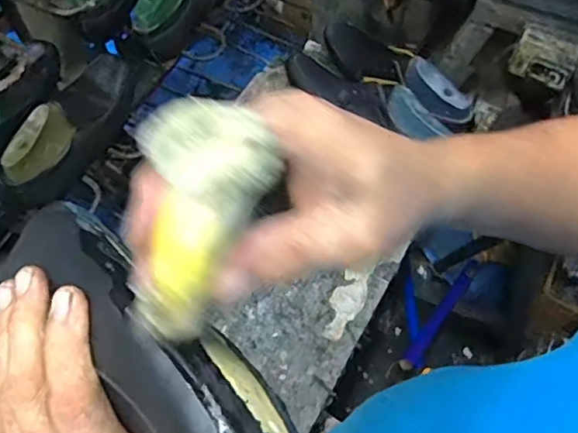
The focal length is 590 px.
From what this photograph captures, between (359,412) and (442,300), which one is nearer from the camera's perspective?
(359,412)

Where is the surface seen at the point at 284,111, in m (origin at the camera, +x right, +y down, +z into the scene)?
(-0.002, -0.042, 0.239)

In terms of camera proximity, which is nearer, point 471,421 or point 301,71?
point 471,421

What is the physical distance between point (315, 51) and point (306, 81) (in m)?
0.13

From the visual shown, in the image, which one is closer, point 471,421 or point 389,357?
point 471,421

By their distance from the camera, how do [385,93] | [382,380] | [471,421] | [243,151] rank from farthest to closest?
1. [382,380]
2. [385,93]
3. [471,421]
4. [243,151]

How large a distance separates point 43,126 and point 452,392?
0.60 metres

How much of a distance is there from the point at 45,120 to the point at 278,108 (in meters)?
0.60

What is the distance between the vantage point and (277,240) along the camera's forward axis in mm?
234

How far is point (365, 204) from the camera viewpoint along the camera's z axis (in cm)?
24.4

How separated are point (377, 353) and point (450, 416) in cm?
107.4

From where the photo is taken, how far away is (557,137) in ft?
1.13

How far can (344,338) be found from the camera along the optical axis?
0.73 m

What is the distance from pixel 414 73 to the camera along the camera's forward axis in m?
0.81

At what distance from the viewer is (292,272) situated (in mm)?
235

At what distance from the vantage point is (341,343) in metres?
0.72

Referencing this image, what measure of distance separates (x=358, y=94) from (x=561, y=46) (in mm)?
279

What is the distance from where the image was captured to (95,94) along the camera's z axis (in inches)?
33.11

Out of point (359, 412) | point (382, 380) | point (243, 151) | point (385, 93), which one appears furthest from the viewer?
point (382, 380)

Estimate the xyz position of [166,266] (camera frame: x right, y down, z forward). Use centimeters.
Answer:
(-4.5, 1.8, 21.8)

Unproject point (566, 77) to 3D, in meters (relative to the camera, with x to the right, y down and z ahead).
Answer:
(0.378, -0.189, 0.790)

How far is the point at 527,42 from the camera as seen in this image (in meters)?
0.79

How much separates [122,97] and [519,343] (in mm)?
1007
